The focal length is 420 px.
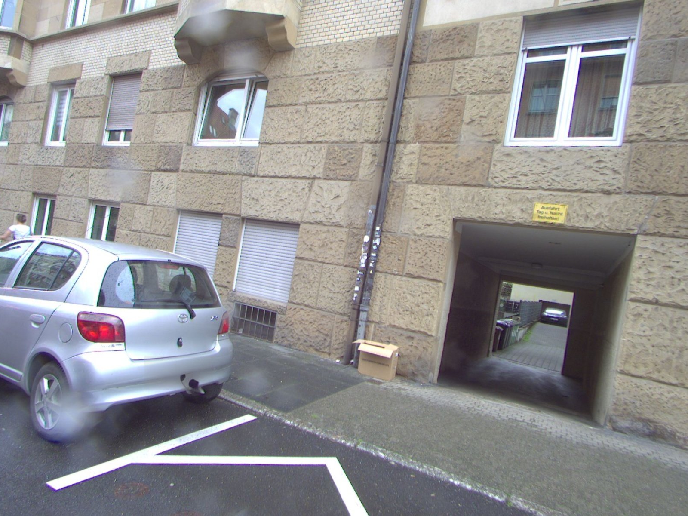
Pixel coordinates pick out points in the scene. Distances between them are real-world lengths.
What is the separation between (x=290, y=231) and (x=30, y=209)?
9.39m

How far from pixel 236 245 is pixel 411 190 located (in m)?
3.58

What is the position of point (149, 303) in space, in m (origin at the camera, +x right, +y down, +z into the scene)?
(-1.59, 0.36, 3.39)

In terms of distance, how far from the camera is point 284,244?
7783mm

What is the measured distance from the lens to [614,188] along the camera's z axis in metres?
5.41

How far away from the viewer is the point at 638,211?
5.29m

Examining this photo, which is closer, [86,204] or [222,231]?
[222,231]

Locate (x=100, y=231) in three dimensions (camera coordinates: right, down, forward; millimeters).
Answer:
(-6618, -702, 11228)

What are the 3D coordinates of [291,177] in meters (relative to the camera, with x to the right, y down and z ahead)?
(-0.96, -1.41, 7.74)

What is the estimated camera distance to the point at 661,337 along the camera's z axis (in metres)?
5.07

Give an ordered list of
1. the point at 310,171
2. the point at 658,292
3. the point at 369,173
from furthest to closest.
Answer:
the point at 310,171 > the point at 369,173 > the point at 658,292

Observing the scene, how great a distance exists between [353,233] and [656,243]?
397 cm

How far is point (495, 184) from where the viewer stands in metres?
6.11

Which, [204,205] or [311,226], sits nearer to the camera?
[311,226]

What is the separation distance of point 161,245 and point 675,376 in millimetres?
8995

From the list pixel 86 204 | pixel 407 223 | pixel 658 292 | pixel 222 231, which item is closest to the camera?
pixel 658 292

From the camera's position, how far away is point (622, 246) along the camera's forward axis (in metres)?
6.37

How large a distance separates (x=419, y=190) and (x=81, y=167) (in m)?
9.36

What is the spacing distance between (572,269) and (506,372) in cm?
325

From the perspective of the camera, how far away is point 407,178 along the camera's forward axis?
22.0ft

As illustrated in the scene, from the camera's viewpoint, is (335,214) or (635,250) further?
(335,214)

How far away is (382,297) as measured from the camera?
6.65m

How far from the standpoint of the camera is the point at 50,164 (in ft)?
38.5
